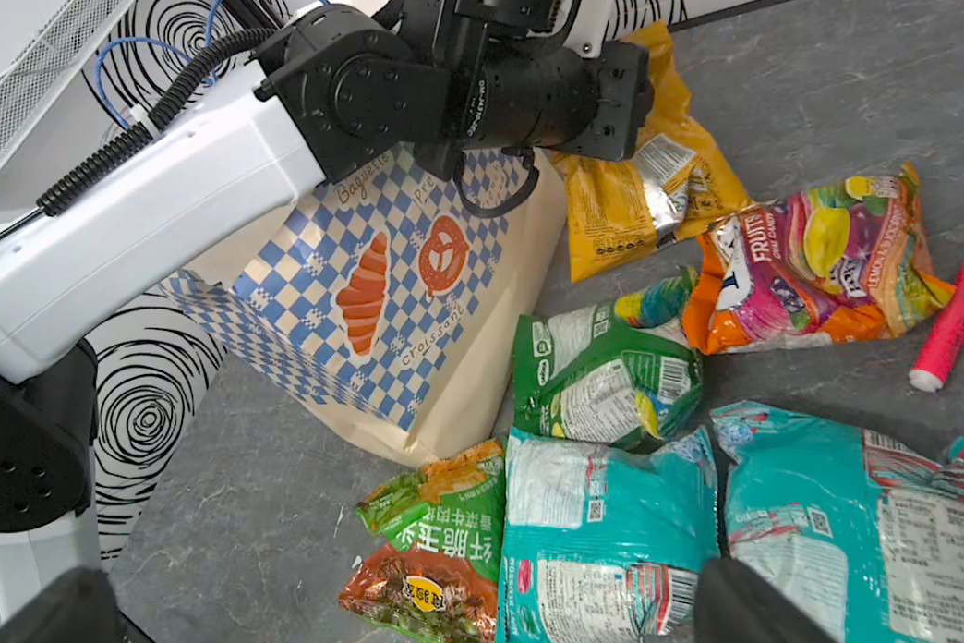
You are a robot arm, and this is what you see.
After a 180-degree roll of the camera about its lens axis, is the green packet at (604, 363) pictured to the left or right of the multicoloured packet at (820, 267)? right
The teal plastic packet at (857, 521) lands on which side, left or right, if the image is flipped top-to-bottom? right
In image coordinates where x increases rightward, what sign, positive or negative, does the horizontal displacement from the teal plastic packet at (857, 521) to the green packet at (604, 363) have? negative
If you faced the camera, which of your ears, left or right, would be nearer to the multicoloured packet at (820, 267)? left
